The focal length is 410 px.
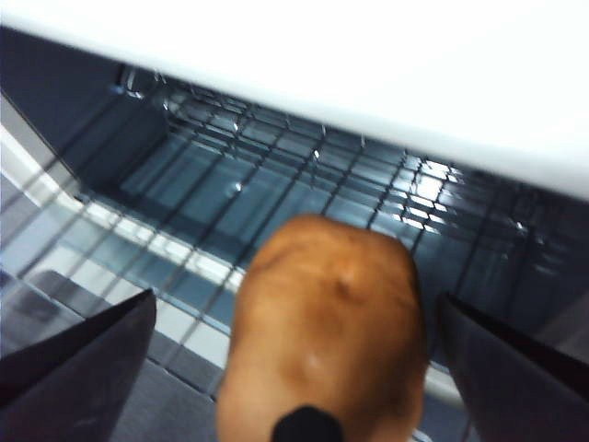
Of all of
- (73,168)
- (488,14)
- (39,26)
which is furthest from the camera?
(73,168)

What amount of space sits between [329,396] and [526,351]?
0.046 meters

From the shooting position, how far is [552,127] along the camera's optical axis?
62mm

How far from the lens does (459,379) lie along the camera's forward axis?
119 mm

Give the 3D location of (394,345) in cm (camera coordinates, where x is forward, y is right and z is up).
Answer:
(10.7, 2.4, -3.3)

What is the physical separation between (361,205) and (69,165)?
0.183 m

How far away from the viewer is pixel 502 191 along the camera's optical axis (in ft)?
0.840

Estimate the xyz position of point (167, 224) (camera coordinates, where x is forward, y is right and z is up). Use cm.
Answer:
(26.7, -8.6, -0.3)

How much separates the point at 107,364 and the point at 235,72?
0.075 m

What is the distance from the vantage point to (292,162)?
282 mm

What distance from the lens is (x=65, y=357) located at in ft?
0.282

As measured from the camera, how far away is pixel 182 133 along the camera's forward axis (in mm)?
309

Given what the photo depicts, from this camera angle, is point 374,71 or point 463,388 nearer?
point 374,71

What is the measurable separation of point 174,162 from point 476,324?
244 millimetres

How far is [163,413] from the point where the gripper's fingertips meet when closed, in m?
0.145

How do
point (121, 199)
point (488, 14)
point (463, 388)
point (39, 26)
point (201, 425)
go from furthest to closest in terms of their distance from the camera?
point (121, 199) > point (201, 425) > point (463, 388) > point (39, 26) > point (488, 14)

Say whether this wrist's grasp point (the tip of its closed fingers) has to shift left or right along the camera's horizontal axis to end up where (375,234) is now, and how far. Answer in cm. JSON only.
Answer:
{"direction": "right", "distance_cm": 2.3}

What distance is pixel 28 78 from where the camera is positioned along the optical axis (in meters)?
0.219

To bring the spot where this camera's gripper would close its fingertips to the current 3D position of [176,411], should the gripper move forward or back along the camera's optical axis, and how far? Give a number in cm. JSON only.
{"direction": "forward", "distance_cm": 9.5}

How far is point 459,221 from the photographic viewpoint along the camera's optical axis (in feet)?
0.829

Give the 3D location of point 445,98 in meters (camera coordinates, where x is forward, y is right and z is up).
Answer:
(0.066, 0.023, 0.019)

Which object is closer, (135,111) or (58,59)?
(58,59)

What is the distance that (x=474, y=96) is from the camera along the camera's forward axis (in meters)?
0.065

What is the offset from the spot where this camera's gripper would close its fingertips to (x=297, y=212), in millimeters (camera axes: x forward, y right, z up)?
(131, -2, 31)

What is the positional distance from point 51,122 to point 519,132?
0.826 ft

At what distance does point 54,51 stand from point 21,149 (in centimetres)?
5.7

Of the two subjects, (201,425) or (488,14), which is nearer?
(488,14)
